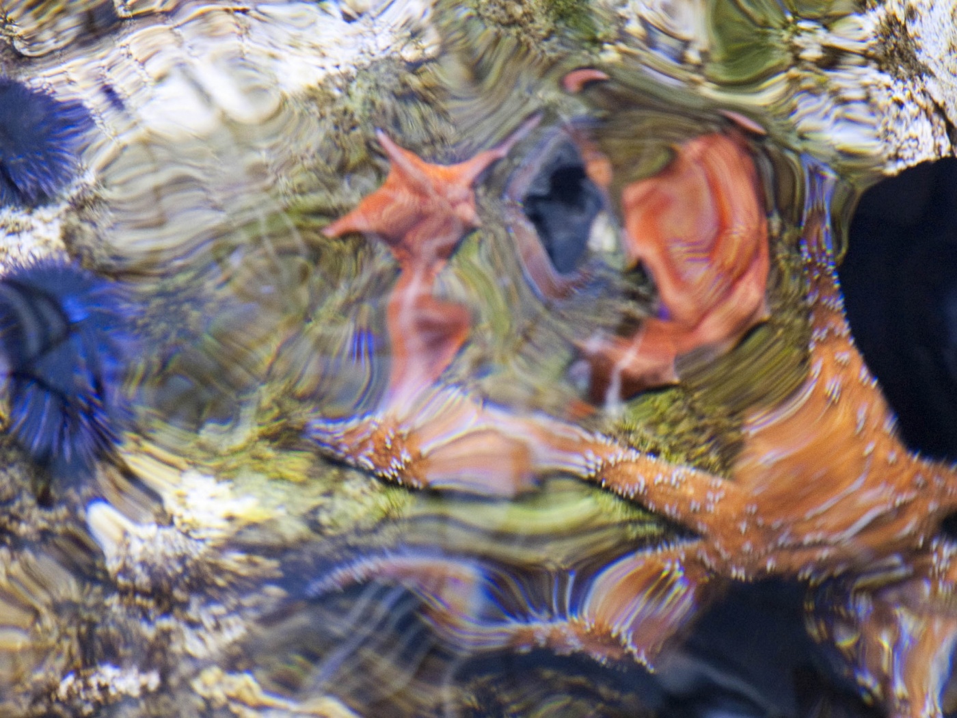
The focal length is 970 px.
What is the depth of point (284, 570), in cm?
38.6
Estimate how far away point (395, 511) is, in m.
0.390
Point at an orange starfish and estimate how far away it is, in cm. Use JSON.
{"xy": [422, 254], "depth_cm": 40.4}
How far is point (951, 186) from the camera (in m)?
0.422
